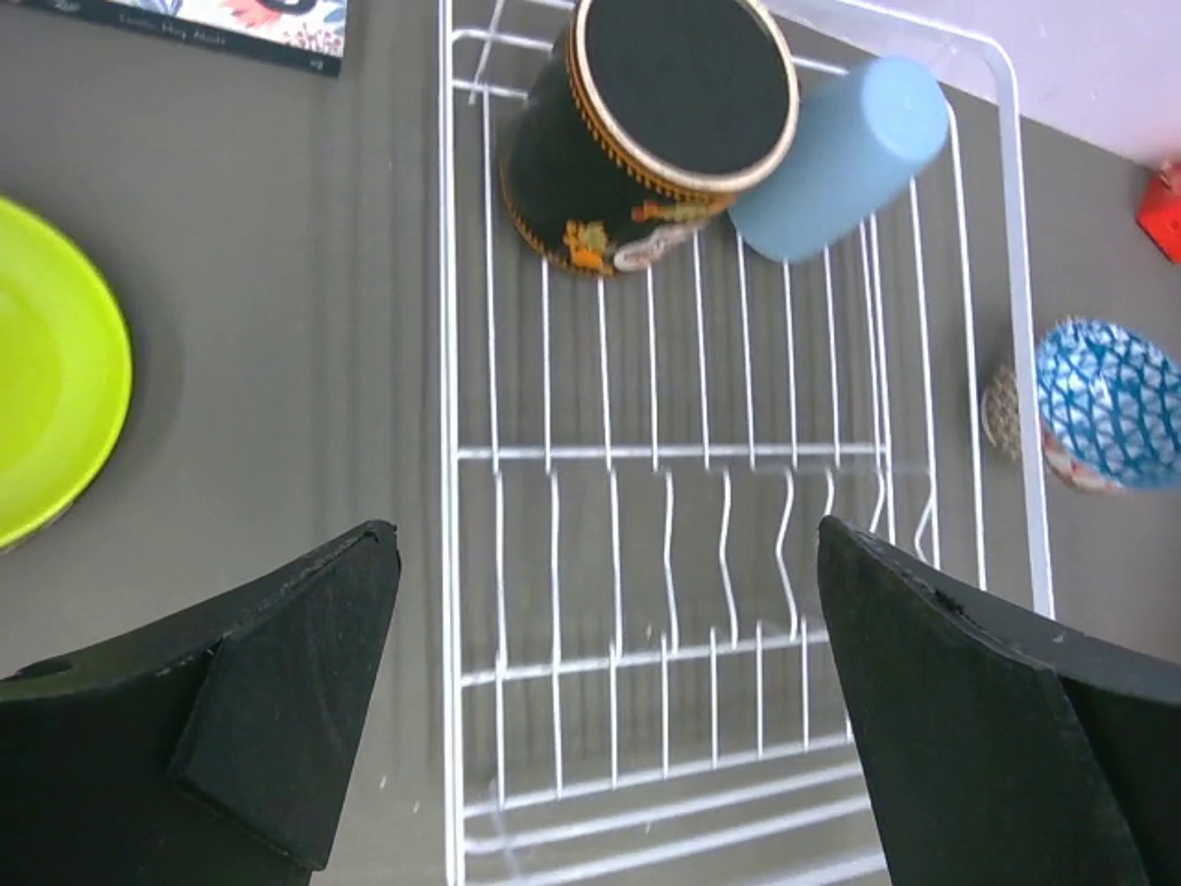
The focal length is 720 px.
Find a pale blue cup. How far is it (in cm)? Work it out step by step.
Pixel: (871, 133)
Edges: (751, 245), (926, 71)
Size in the image = sqrt((926 - 751)^2 + (245 - 71)^2) = 247 px
Physical size ≈ 12.2 cm
Depth = focal length * physical size / size in the image = 720 * 12.2 / 247 = 35.6 cm
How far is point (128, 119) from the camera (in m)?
0.323
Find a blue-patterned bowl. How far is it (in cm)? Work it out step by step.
Pixel: (1109, 386)
Edges: (1109, 323), (1109, 482)
Size in the image = 482 - 323 = 159 px
Physical size ≈ 10.7 cm
Depth = focal length * physical size / size in the image = 720 * 10.7 / 159 = 48.5 cm
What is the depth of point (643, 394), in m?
0.405
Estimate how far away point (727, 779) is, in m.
0.415
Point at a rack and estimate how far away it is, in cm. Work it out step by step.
Pixel: (657, 429)
Edges: (442, 443), (1037, 439)
Size in the image = sqrt((1037 - 442)^2 + (443 - 439)^2) = 595 px
Physical size ≈ 31.0 cm
Depth = focal length * physical size / size in the image = 720 * 31.0 / 595 = 37.5 cm
